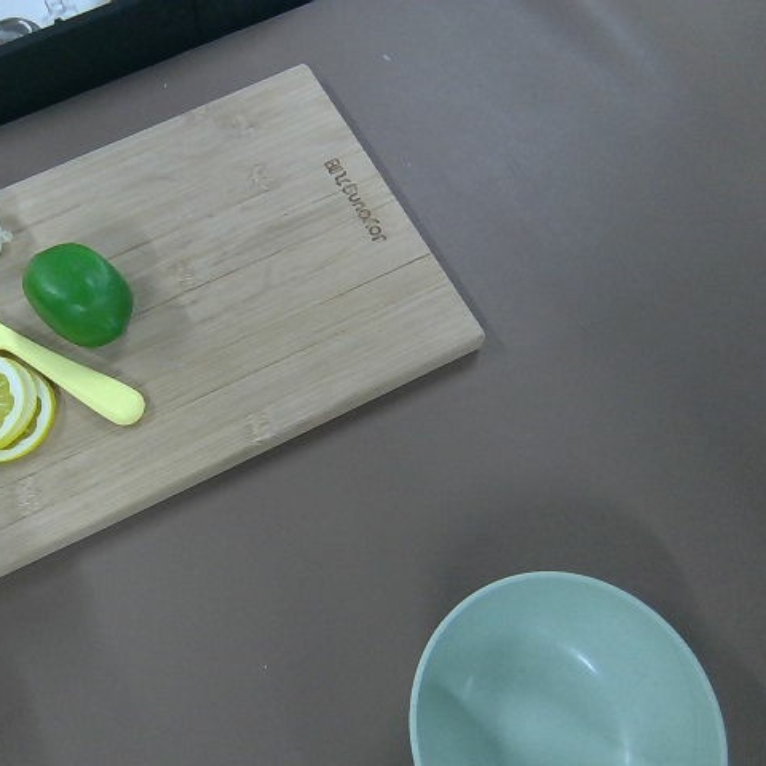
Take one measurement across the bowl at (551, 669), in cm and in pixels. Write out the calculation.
Real size ~ 12.4 cm
Opposite edges: (418, 668), (701, 668)
Apparent size = 701 - 418 = 283 px
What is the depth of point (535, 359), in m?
0.44
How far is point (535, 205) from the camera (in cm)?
48.2
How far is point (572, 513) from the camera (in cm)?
41.0
